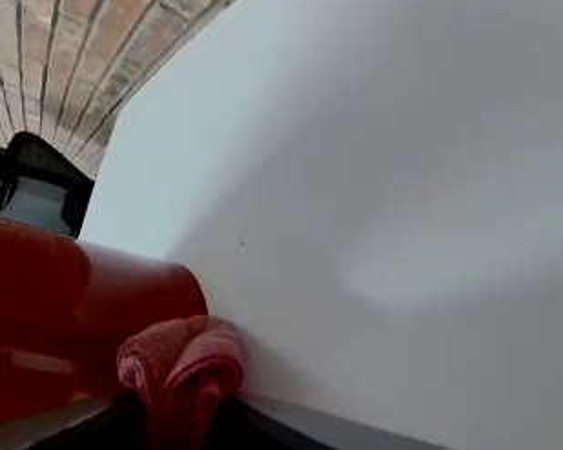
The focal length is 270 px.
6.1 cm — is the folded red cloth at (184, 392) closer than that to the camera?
No
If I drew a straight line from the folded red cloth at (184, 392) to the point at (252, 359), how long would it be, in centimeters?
Straight line: 4.7 cm.
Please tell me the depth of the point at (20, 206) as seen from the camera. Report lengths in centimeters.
That's 51.7 cm.
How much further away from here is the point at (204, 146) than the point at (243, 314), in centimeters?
It's 7.8 cm farther away.
